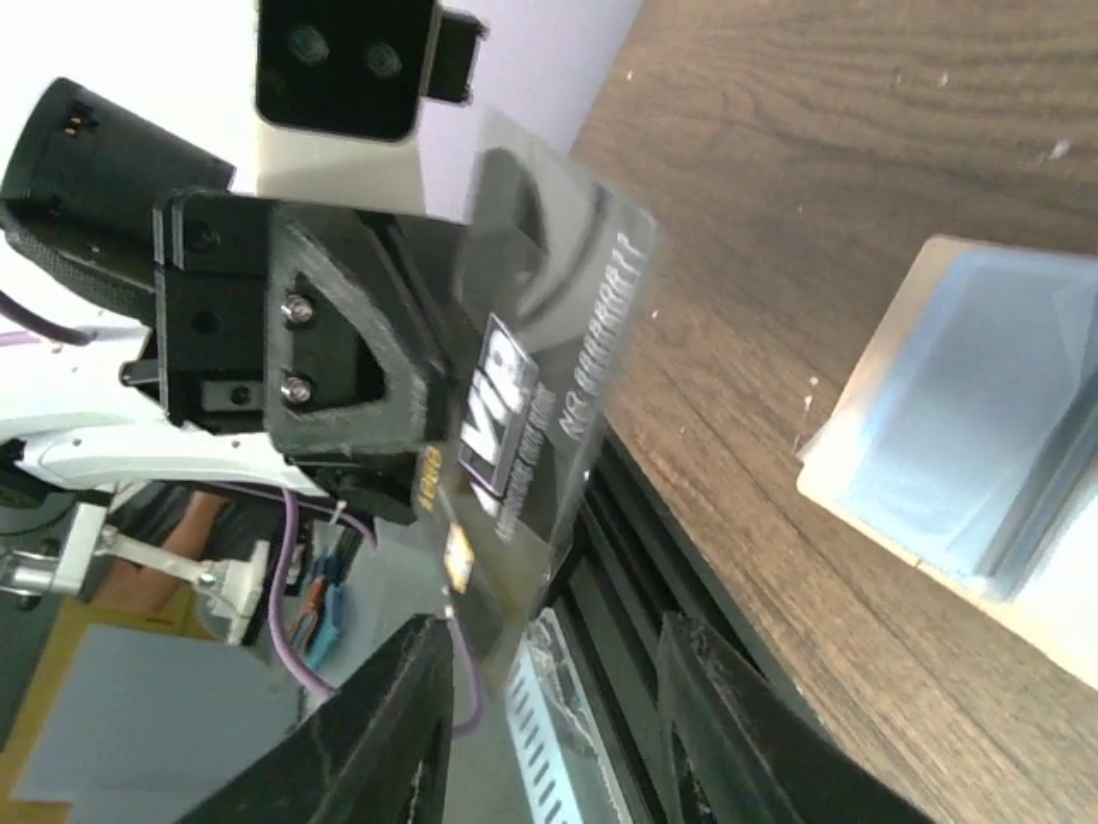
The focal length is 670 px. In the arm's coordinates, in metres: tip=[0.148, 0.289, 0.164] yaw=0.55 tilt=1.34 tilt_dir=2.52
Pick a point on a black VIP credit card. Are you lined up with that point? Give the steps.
Black VIP credit card: pixel (558, 261)
Where the gripper would land if it went straight down: right of the picture
Gap right in the picture ~ 0.033 m (measured in the arm's xy plane; from this camera angle, the point appears left of the landing spot)
Gap up in the picture ~ 0.038 m
Picture right, in the arm's axes = (cos(yaw), sin(yaw)) = (cos(0.55), sin(0.55)) = (0.853, 0.523)
Picture up, in the arm's axes = (-sin(yaw), cos(yaw)) = (-0.523, 0.853)
Move = gap right * picture right + gap up * picture up = 0.033 * (0.853, 0.523) + 0.038 * (-0.523, 0.853) = (0.008, 0.050) m
New position = tip + move = (0.148, 0.289) + (0.008, 0.050) = (0.156, 0.339) m
Length of the move = sqrt(0.008**2 + 0.050**2) = 0.051 m
Lined up (within 0.02 m)? 0.051 >= 0.02, so no
